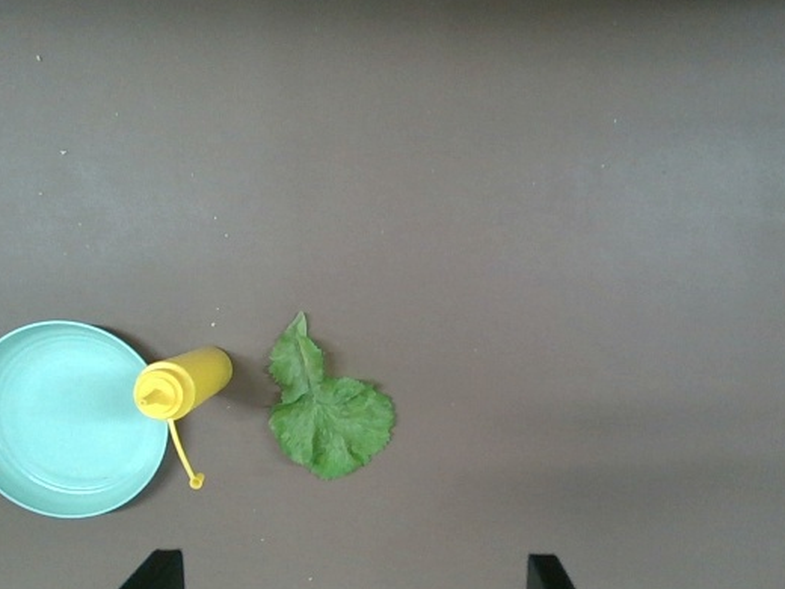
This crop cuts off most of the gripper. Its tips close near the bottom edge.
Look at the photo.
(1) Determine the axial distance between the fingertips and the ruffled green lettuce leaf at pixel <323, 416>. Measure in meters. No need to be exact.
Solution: Roughly 0.43 m
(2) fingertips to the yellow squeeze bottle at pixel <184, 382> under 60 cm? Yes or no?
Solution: Yes
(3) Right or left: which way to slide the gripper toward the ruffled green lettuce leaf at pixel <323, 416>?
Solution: Left
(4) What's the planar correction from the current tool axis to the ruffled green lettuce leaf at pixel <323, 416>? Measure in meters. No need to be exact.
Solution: Left: 0.06 m, down: 0.05 m
